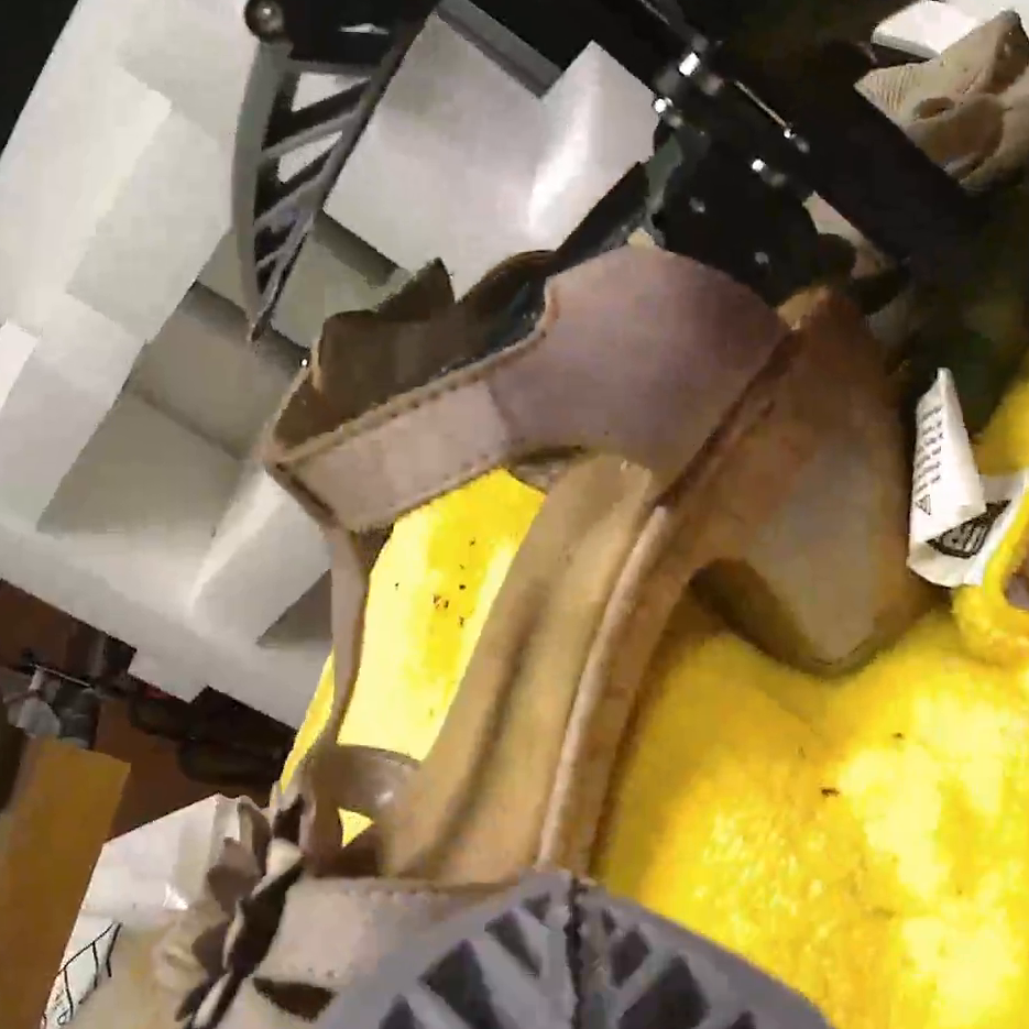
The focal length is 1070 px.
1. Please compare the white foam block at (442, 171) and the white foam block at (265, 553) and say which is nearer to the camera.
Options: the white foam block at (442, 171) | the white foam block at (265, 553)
the white foam block at (442, 171)
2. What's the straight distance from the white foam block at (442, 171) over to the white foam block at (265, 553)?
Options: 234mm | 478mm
478mm
